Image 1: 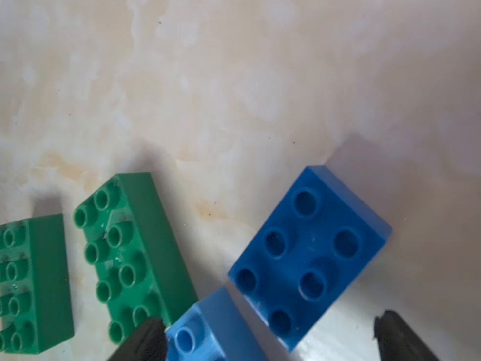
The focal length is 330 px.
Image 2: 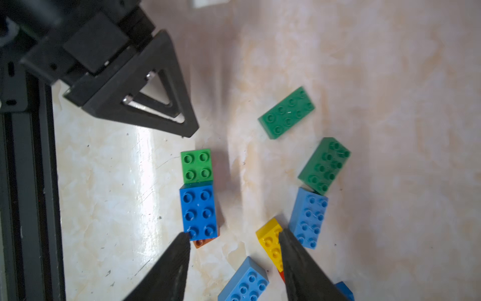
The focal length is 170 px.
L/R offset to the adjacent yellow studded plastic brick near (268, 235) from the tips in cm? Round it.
Close to 4 centimeters right.
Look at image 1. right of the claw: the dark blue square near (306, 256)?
Yep.
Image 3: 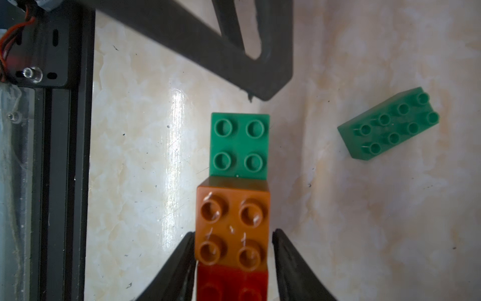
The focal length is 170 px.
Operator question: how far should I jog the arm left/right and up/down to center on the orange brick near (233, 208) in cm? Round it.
Roughly 0 centimeters left and 3 centimeters up.
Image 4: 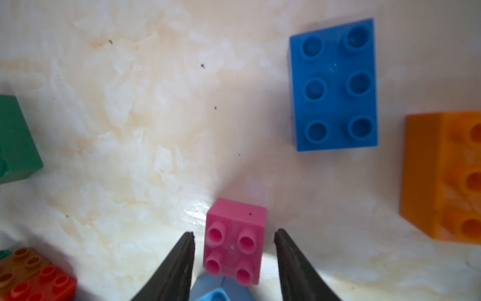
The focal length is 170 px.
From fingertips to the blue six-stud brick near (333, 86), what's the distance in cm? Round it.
9 centimeters in a straight line.
